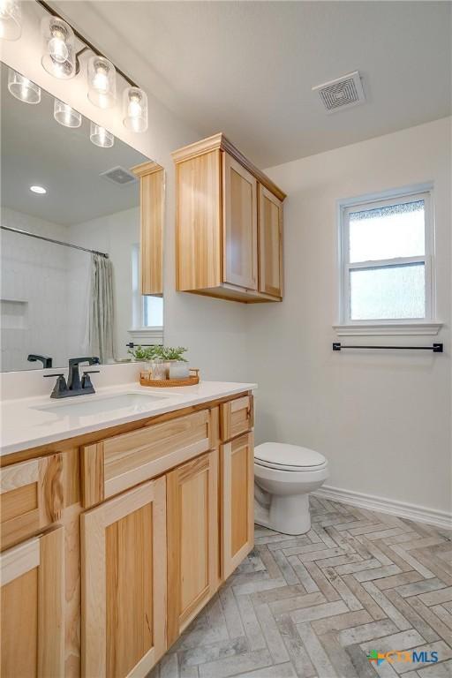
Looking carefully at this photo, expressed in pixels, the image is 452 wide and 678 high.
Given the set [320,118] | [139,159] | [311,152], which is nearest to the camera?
[139,159]

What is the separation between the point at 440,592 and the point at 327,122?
103 inches

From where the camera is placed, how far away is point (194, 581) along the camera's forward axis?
1.23 meters

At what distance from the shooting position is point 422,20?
145cm

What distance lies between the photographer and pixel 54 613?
76 centimetres

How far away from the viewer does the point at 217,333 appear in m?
2.39

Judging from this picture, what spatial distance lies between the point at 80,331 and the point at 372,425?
6.38 ft

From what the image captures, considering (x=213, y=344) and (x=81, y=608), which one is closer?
(x=81, y=608)

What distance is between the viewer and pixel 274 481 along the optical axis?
1858 millimetres

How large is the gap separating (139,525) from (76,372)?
643 mm

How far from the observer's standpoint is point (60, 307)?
138cm

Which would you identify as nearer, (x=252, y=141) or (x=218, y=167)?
(x=218, y=167)

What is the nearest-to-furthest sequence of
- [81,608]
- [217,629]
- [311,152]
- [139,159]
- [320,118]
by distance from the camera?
1. [81,608]
2. [217,629]
3. [139,159]
4. [320,118]
5. [311,152]

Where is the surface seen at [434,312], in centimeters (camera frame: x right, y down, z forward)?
(133, -17, 211)

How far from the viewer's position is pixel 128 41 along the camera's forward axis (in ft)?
5.04

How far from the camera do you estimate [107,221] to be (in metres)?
1.60

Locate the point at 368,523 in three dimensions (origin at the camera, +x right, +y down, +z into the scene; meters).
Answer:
(0.89, 1.15, 2.07)

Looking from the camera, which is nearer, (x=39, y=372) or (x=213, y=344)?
(x=39, y=372)

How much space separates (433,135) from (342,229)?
29.4 inches

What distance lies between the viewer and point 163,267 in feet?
6.36

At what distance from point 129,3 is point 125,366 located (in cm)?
156

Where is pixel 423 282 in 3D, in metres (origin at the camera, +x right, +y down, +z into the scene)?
(1.31, -0.37, 2.20)

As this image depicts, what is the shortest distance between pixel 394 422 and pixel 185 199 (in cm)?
195
